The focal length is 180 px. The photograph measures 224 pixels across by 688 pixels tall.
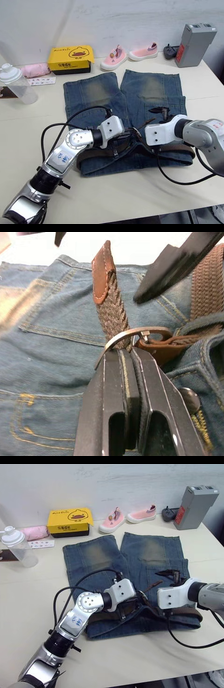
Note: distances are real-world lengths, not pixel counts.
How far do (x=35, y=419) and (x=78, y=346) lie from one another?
0.085 metres

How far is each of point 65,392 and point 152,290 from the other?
0.387 ft

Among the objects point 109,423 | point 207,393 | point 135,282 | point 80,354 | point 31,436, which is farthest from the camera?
point 135,282

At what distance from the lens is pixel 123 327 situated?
10.5 cm

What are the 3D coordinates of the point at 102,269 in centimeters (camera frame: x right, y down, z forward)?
(-0.7, -5.0, 12.4)

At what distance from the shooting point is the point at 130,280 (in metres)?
0.274

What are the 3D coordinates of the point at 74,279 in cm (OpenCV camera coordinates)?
(-6.3, -10.8, 31.0)

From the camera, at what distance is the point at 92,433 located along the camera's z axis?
53 millimetres

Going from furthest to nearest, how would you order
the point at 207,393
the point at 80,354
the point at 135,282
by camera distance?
1. the point at 135,282
2. the point at 80,354
3. the point at 207,393

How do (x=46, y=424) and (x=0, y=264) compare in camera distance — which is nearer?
(x=46, y=424)

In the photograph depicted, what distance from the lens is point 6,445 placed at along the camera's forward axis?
0.154 m

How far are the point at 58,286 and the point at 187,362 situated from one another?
0.262m

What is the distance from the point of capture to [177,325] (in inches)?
7.71

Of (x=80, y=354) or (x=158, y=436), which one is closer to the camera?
(x=158, y=436)

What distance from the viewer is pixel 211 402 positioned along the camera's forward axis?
0.306 feet

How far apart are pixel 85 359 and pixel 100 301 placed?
87 mm

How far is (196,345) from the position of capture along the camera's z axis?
0.360 ft

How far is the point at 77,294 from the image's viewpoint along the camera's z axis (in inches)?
11.03

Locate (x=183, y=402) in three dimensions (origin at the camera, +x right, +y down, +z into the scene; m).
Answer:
(0.024, 0.020, 0.061)

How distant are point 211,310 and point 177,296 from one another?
47 mm

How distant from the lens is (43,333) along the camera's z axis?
24.2 centimetres

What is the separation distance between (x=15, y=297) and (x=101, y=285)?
26.6 cm

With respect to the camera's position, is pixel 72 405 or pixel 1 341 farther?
pixel 1 341
